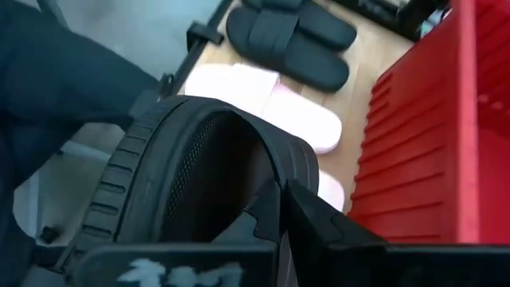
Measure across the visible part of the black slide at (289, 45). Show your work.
Real span ≈ 23.0 cm
Edge pixels: (228, 18), (348, 71)
Span in pixels = √((348 - 228)² + (71 - 18)²) = 131 px
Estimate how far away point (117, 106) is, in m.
0.410
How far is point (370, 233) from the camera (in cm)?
6.3
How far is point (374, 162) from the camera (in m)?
0.372
